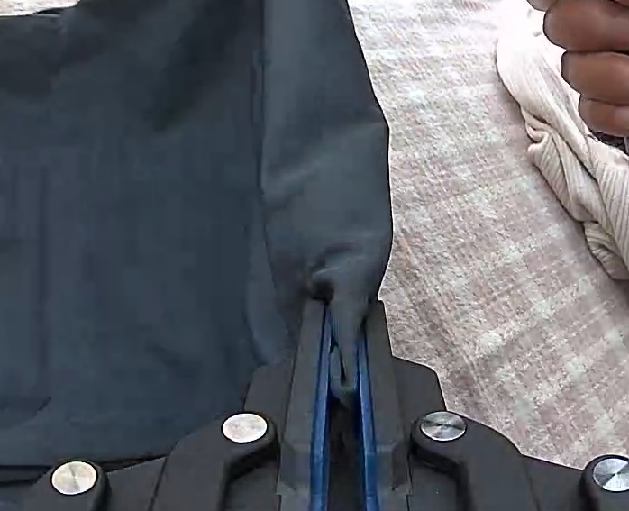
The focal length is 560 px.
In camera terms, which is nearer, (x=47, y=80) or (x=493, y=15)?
(x=47, y=80)

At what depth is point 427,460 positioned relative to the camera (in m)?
0.08

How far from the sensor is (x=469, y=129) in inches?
17.27

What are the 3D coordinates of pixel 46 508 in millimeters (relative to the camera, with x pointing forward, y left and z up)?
(57, 33, -32)

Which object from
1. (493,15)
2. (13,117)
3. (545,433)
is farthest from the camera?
(493,15)

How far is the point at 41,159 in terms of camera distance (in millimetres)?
200

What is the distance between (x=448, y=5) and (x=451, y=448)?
54.7 centimetres

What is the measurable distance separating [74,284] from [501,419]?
259mm

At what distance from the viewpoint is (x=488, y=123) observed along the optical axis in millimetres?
451

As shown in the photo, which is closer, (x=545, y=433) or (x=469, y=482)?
(x=469, y=482)

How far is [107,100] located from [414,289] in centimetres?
21.7

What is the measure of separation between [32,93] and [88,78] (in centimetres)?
2.6

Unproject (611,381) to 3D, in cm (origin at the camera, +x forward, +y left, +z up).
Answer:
(36.8, -21.9, -10.2)

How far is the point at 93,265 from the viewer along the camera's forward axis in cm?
19.5

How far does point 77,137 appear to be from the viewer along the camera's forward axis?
20.5 cm

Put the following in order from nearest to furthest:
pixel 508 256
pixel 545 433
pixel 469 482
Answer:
pixel 469 482 → pixel 545 433 → pixel 508 256

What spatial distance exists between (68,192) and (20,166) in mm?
24

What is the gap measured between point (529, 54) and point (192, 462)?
1.730ft

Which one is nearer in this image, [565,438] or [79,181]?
[79,181]

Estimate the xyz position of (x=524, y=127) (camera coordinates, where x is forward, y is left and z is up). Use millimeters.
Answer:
(469, -191, 113)

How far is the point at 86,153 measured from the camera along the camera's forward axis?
0.20m

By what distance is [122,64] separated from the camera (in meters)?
0.21

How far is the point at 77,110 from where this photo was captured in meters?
0.21
